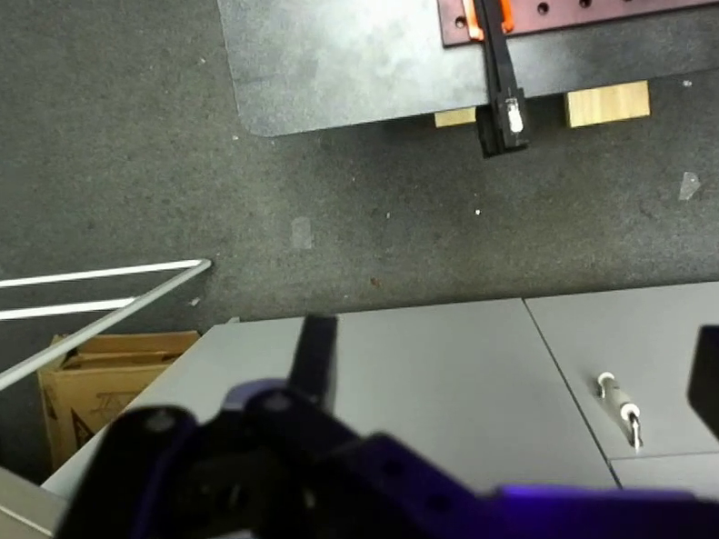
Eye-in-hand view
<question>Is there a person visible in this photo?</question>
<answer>No, there is no person visible in the photo.</answer>
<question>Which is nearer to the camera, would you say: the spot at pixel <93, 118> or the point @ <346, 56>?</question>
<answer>the point @ <346, 56></answer>
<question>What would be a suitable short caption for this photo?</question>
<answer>Robot's view of a workspace floor</answer>
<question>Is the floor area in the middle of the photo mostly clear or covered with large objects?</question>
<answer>Mostly clear, with small debris</answer>
